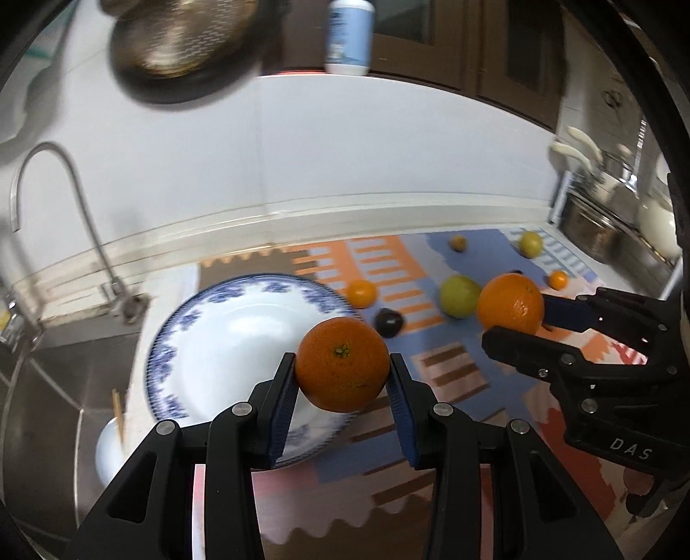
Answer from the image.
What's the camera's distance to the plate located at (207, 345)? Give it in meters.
0.237 m
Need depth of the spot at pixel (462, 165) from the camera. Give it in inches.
15.8 in
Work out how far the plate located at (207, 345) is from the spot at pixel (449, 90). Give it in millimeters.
554 mm
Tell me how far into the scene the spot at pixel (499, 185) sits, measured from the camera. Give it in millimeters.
454 mm
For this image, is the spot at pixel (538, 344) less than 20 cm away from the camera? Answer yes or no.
yes
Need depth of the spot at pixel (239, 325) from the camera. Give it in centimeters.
25.9 cm
